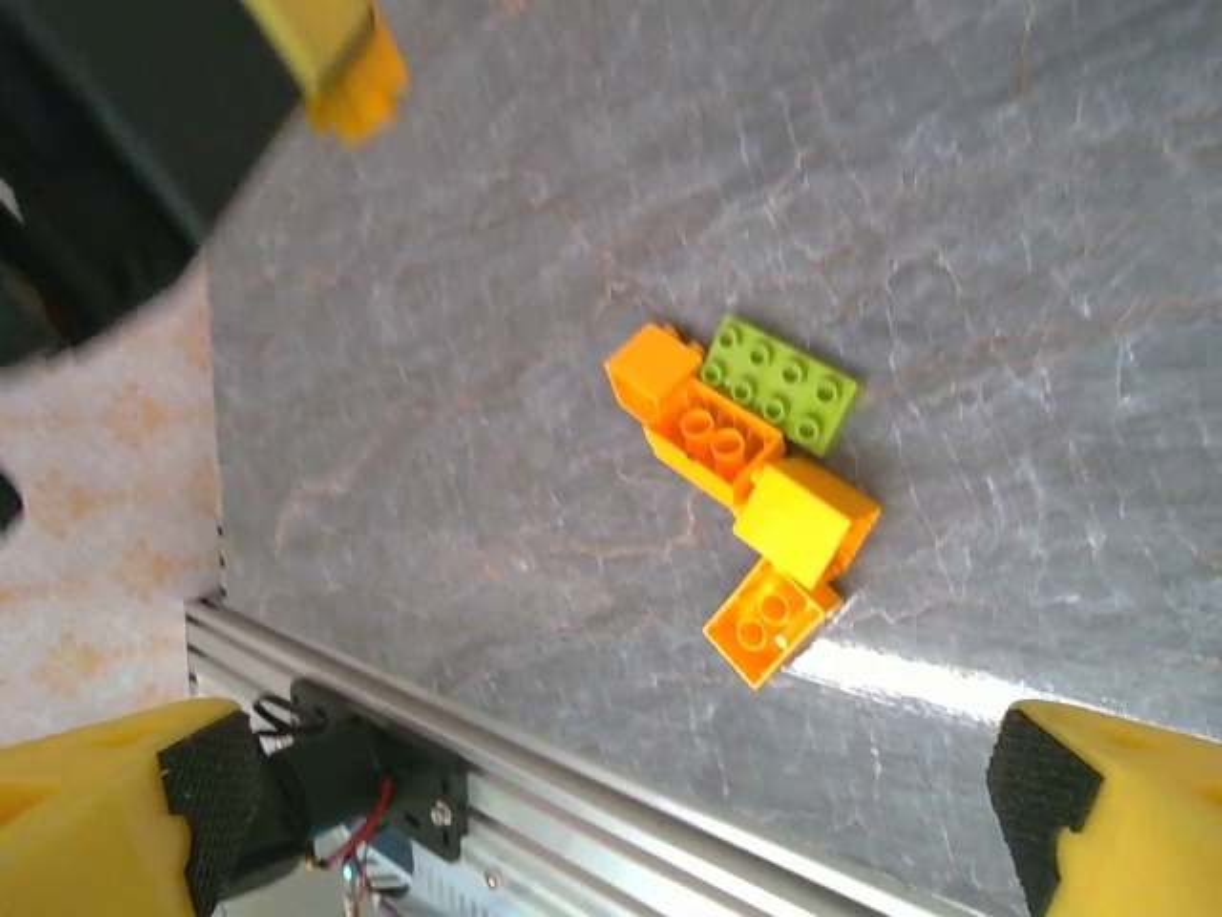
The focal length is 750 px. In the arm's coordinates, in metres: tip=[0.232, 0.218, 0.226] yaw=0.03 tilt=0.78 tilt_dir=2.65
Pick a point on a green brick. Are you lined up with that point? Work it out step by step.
Green brick: pixel (753, 367)
Going straight down, the gripper lands at: (1022, 511)
Error right in the image ~ -0.099 m
Error up in the image ~ 0.049 m
Image right, in the arm's axes = (cos(yaw), sin(yaw)) = (cos(0.03), sin(0.03)) = (1.000, 0.030)
Image up, in the arm's axes = (-sin(yaw), cos(yaw)) = (-0.030, 1.000)
Move = error right * image right + error up * image up = -0.099 * (1.000, 0.030) + 0.049 * (-0.030, 1.000) = (-0.100, 0.046) m
New position = tip + move = (0.232, 0.218) + (-0.100, 0.046) = (0.132, 0.264) m
Distance to move = sqrt((-0.100)**2 + 0.046**2) = 0.110 m
Lined up (within 0.02 m)? 0.110 >= 0.02, so no
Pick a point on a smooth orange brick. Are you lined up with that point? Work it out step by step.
Smooth orange brick: pixel (770, 616)
Going straight down, the gripper lands at: (1022, 511)
Error right in the image ~ -0.083 m
Error up in the image ~ -0.049 m
Image right, in the arm's axes = (cos(yaw), sin(yaw)) = (cos(0.03), sin(0.03)) = (1.000, 0.030)
Image up, in the arm's axes = (-sin(yaw), cos(yaw)) = (-0.030, 1.000)
Move = error right * image right + error up * image up = -0.083 * (1.000, 0.030) + (-0.049) * (-0.030, 1.000) = (-0.082, -0.051) m
New position = tip + move = (0.232, 0.218) + (-0.082, -0.051) = (0.150, 0.167) m
Distance to move = sqrt((-0.082)**2 + (-0.051)**2) = 0.097 m
Lined up (within 0.02 m)? 0.097 >= 0.02, so no
